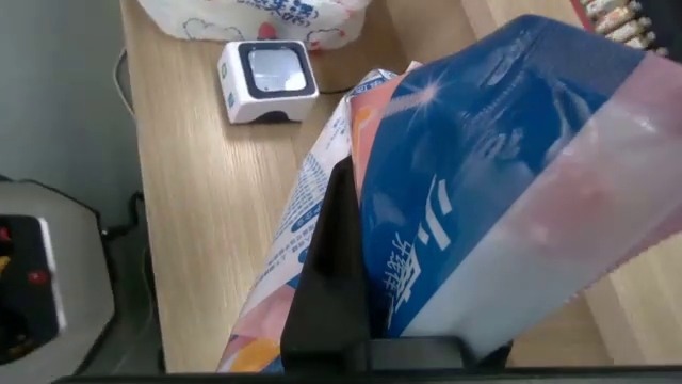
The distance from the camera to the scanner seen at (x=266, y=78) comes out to 442 millimeters.
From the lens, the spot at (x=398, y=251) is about 70 millimeters away.
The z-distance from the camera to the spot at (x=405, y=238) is 68 millimeters.
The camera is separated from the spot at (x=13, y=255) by 722 millimeters.
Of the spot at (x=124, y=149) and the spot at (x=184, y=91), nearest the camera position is the spot at (x=184, y=91).
